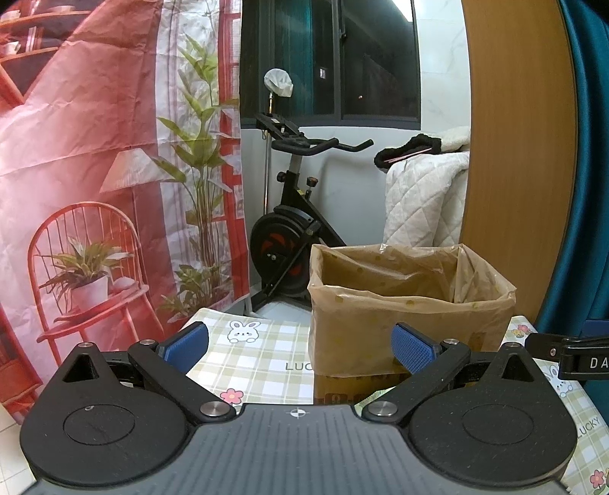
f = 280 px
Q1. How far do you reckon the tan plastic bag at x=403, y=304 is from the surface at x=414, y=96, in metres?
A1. 1.400

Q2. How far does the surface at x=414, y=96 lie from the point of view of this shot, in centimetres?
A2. 127.7

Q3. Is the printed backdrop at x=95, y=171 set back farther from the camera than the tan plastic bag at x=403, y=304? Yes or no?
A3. yes

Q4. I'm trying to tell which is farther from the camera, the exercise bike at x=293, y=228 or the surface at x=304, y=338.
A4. exercise bike at x=293, y=228

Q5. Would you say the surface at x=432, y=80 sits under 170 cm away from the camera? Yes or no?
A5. yes

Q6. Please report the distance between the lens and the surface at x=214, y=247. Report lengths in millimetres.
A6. 1157

